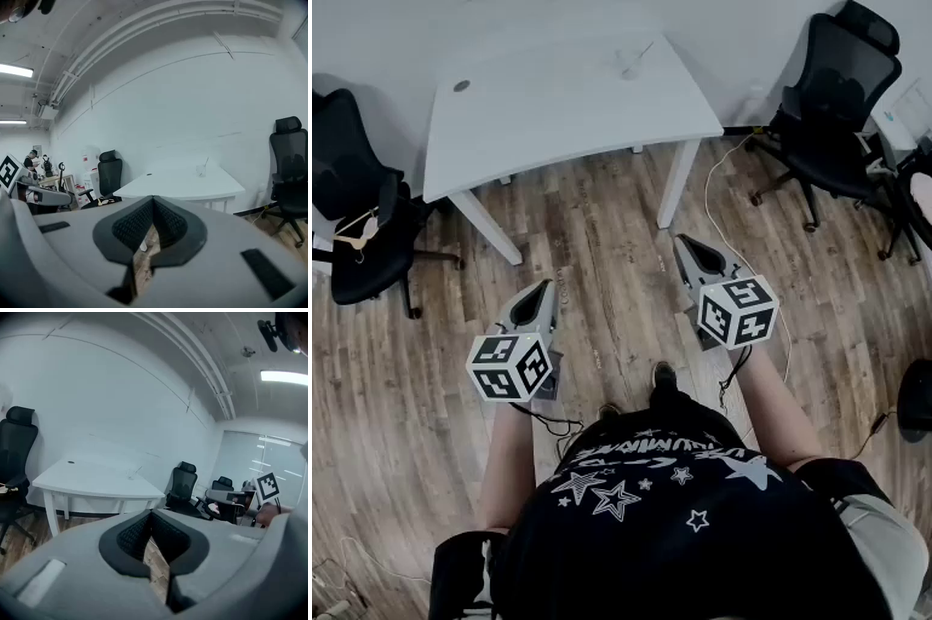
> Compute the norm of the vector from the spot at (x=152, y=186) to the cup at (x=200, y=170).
0.43 m
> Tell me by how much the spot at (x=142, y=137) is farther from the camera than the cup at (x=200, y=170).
0.49 m
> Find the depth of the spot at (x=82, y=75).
1.65 m
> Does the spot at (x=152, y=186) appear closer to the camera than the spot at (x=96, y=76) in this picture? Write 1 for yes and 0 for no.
1
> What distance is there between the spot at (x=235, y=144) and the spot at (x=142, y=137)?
1.13 m
